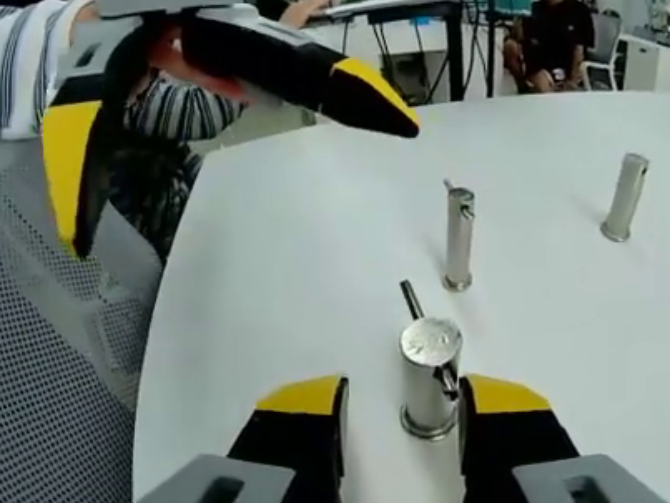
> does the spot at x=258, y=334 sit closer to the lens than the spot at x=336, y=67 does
nope
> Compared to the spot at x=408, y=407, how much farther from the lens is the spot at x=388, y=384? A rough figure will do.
around 28 mm
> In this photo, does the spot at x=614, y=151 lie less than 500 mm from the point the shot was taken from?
yep
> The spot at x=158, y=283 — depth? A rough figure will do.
around 268 mm
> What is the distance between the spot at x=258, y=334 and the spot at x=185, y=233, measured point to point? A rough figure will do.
around 152 mm
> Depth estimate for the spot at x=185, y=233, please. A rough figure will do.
around 303 mm
